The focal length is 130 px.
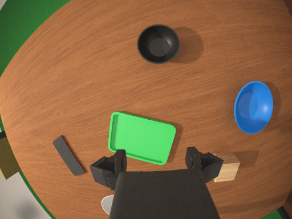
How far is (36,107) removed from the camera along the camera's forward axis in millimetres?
362

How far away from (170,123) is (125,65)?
0.164 m

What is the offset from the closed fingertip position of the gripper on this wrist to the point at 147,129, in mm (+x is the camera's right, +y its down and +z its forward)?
(-10, -15, 138)

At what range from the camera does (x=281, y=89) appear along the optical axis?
22.0 cm

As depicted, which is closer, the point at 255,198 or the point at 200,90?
the point at 200,90

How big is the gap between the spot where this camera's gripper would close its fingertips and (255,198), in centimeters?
49.3

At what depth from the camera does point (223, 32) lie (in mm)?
228

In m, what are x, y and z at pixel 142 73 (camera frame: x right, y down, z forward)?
(-0.007, -0.079, 0.279)

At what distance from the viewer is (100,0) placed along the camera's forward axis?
25.6 cm

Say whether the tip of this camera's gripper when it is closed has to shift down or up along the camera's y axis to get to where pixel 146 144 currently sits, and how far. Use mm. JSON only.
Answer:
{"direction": "down", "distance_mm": 22}

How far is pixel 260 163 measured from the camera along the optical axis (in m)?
0.267

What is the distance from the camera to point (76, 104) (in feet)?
1.064

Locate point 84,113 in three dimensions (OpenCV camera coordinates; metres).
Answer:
(-0.162, 0.010, 0.325)

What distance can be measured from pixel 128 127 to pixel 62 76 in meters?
0.239

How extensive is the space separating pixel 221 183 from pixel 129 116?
0.331 m

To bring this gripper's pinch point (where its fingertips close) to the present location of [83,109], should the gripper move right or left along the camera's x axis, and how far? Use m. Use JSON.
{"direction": "left", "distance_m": 0.181}

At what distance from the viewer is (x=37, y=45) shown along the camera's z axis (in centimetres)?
31.5

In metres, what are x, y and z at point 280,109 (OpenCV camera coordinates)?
(0.371, 0.001, 0.230)

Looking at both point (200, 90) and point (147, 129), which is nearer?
point (200, 90)

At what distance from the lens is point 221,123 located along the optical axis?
27.0 centimetres

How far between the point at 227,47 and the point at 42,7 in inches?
102.83

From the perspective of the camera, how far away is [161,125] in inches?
11.51

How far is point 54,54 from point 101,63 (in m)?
0.182

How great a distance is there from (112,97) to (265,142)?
0.434 metres
